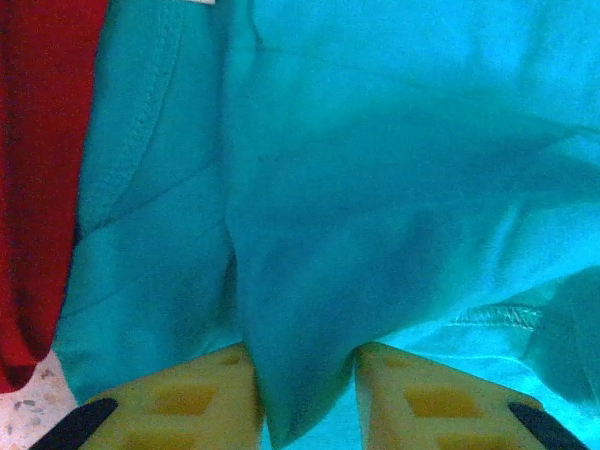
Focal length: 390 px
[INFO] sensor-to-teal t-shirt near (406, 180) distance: 11 cm
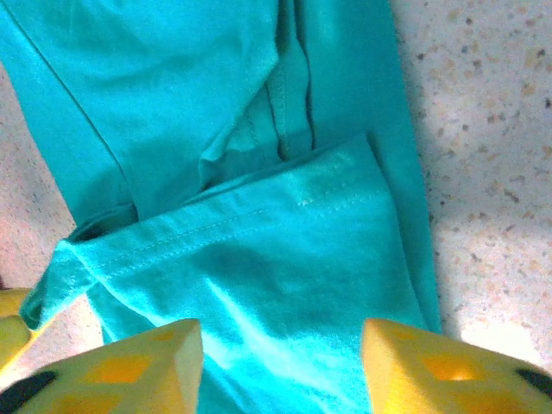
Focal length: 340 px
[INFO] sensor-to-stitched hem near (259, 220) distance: 12 cm
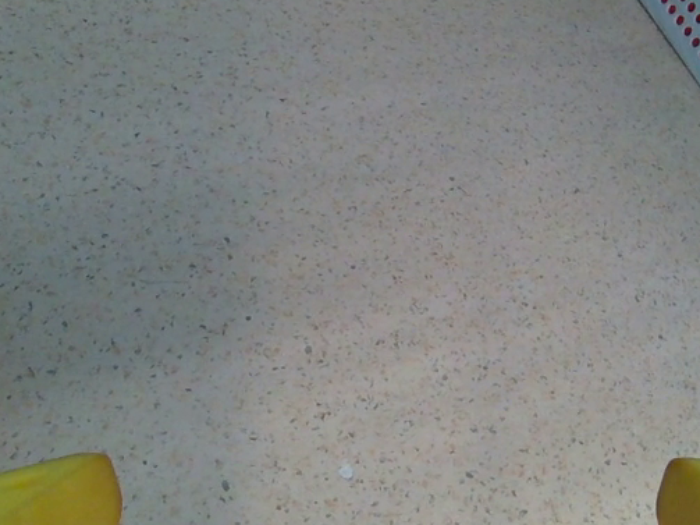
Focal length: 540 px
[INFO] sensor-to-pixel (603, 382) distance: 35 cm
